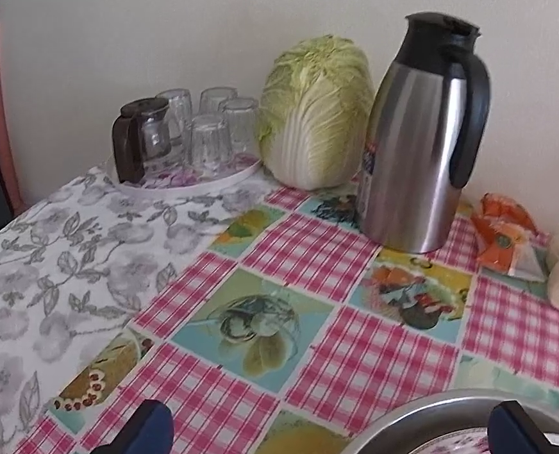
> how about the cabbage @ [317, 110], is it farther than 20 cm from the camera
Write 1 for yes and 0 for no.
1
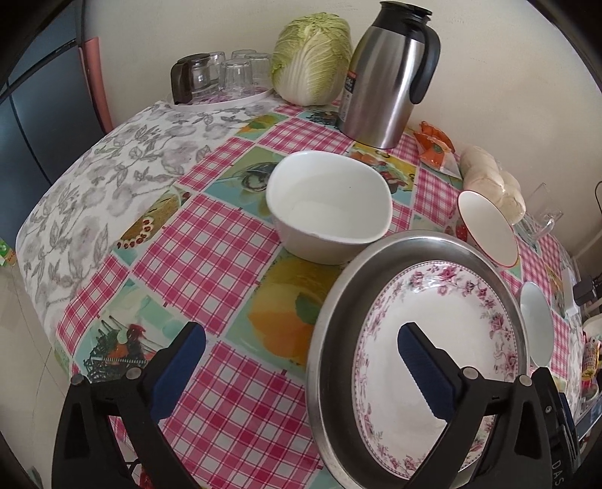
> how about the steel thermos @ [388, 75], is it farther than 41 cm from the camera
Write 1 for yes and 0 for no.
0
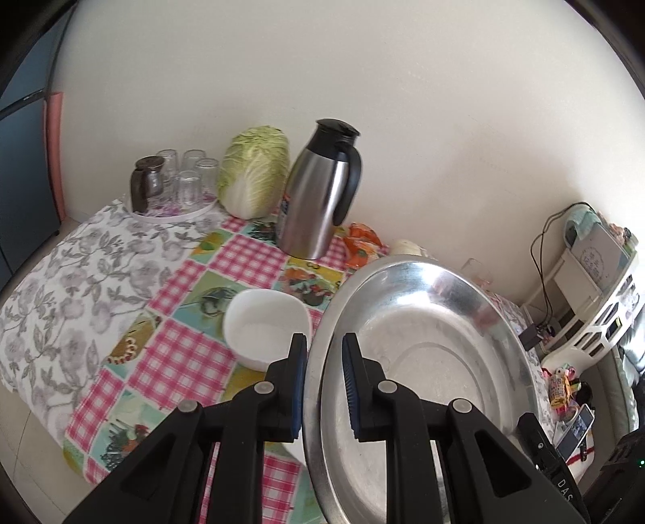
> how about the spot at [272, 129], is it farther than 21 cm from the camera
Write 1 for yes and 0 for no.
1
